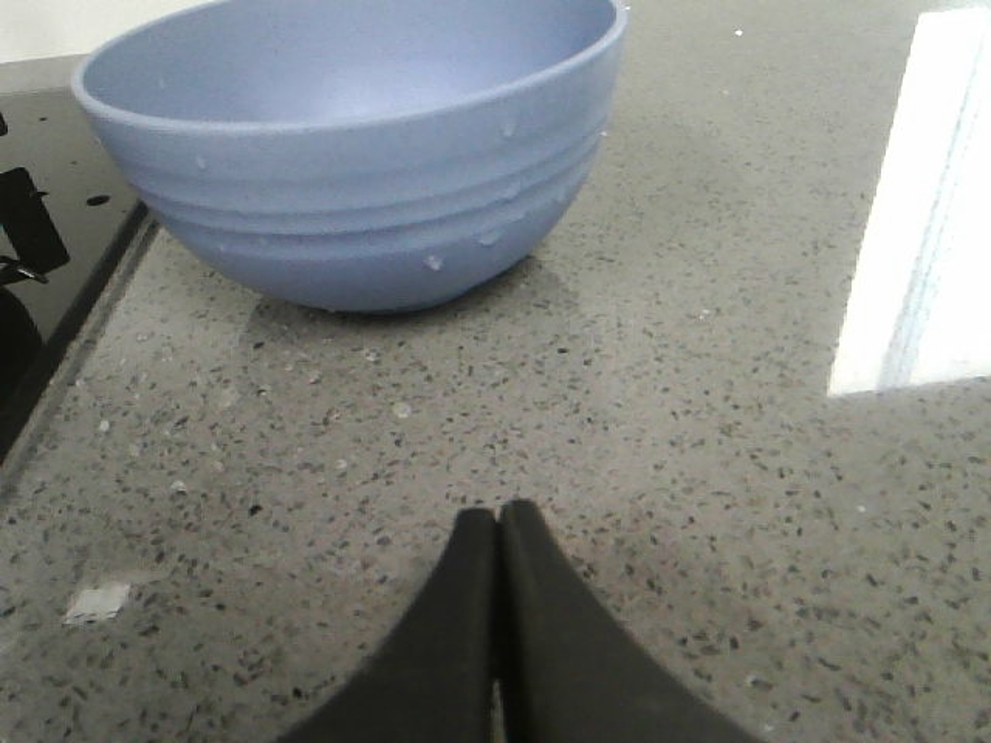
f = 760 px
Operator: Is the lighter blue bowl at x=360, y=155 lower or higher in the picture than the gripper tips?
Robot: higher
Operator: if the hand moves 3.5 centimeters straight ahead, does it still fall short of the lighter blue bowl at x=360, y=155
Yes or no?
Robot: yes
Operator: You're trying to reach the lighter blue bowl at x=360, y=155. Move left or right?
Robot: left
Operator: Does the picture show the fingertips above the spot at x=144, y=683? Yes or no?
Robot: yes
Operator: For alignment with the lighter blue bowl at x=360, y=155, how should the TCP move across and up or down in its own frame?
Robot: left by 2.9 centimeters and up by 5.4 centimeters
